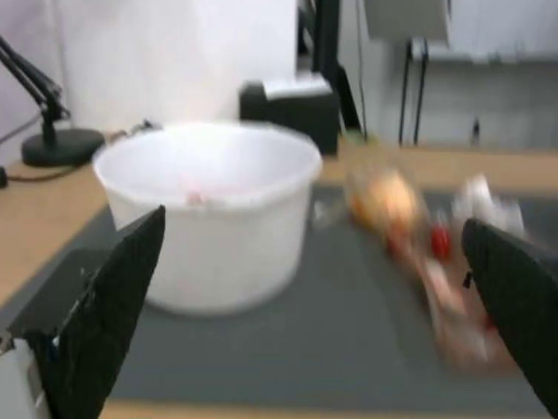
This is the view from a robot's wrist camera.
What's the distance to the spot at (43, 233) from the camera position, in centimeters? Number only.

44.5

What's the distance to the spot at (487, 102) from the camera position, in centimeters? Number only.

287.0

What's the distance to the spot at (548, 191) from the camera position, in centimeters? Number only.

59.4

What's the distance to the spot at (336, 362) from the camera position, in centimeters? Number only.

28.1

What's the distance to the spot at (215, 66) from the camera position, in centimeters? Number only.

82.1

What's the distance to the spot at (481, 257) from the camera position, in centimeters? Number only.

10.4

